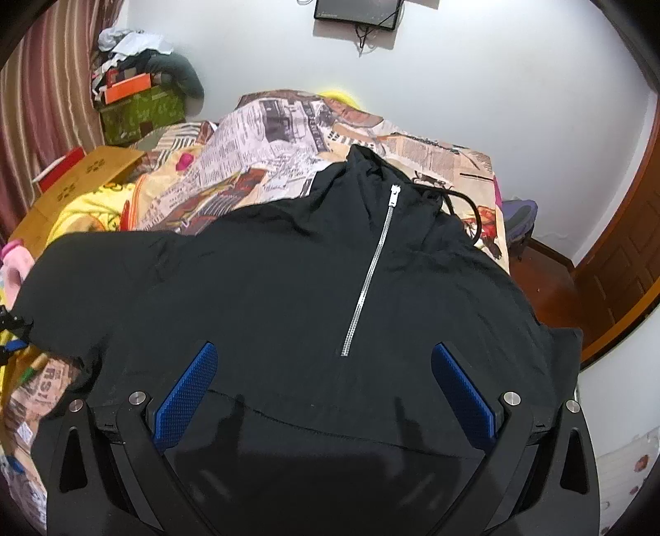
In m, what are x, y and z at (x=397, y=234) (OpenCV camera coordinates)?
(0.081, -0.044, 0.269)

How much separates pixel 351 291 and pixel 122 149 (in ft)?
2.83

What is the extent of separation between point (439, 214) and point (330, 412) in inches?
10.36

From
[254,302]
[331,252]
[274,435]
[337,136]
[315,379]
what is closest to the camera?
[274,435]

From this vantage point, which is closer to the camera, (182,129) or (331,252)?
(331,252)

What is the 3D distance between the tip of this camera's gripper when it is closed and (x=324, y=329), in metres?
0.07

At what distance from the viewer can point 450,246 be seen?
0.26m

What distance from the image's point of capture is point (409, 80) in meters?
0.96

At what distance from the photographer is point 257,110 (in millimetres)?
500

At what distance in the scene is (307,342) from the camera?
0.19m

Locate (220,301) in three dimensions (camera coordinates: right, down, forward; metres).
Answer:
(-0.093, 0.024, 0.218)

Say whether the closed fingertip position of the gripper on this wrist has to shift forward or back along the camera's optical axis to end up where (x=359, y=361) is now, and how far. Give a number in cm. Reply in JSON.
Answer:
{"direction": "forward", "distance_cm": 5.4}

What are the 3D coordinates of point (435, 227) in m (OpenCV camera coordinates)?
(0.133, -0.055, 0.275)

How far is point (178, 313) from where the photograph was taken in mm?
207

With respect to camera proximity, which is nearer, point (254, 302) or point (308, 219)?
point (254, 302)

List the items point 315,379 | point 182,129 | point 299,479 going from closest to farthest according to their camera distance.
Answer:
point 299,479
point 315,379
point 182,129

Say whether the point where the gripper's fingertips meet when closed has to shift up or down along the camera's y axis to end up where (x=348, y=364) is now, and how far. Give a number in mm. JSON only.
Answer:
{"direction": "down", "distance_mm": 31}

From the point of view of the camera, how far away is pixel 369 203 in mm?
285

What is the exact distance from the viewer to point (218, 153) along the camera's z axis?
46.1 centimetres

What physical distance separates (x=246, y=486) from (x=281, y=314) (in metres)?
0.14

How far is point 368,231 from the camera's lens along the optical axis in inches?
10.70

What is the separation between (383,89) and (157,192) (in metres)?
1.20

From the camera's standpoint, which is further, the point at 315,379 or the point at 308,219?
the point at 308,219

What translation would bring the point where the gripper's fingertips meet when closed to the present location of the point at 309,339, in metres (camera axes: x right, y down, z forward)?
(-0.012, 0.015, 0.067)

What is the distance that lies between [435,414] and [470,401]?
0.10 m

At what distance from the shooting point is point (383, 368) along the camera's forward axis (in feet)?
0.59

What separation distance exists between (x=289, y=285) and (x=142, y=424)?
0.608ft
